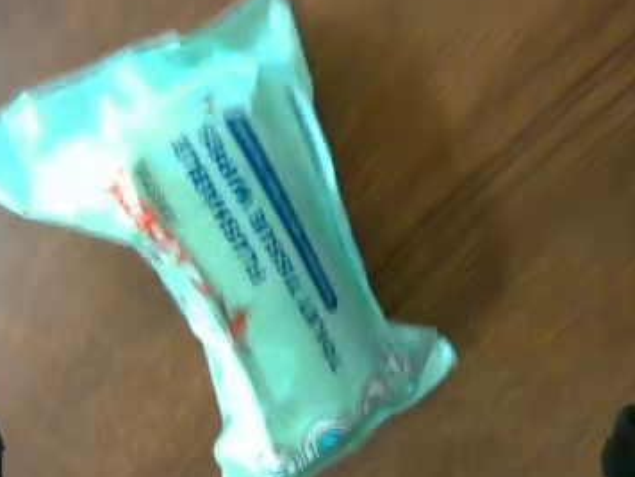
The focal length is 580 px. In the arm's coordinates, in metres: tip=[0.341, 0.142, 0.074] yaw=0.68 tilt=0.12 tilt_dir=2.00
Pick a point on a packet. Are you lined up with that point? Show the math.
Packet: pixel (157, 154)
Where the gripper would land: (315, 332)
Gap right in the image ≈ -0.032 m
Gap up in the image ≈ 0.040 m
Image right, in the arm's axes = (cos(yaw), sin(yaw)) = (cos(0.68), sin(0.68)) = (0.778, 0.629)
Image up, in the arm's axes = (-sin(yaw), cos(yaw)) = (-0.629, 0.778)
Move = gap right * image right + gap up * image up = -0.032 * (0.778, 0.629) + 0.040 * (-0.629, 0.778) = (-0.050, 0.011) m
Goal = tip + move = (0.341, 0.142) + (-0.050, 0.011) = (0.291, 0.153) m
Distance to move = sqrt((-0.050)^2 + 0.011^2) = 0.051 m
Lined up (within 0.02 m)? 0.051 >= 0.02, so no
